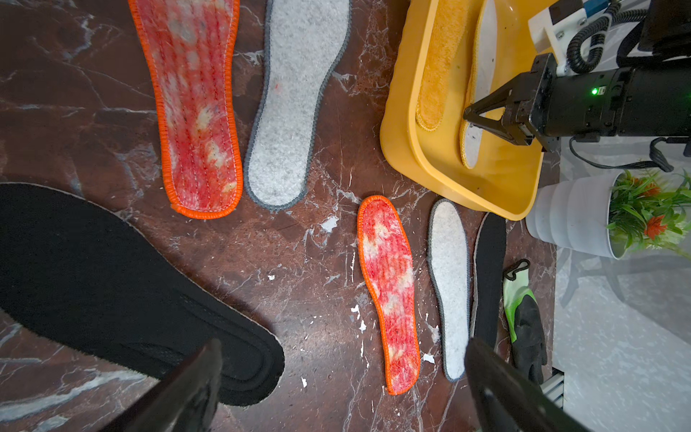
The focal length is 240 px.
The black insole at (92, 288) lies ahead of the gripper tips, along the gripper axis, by 6.5cm.
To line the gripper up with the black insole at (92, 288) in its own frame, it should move 17.4cm to the left and 3.0cm down.
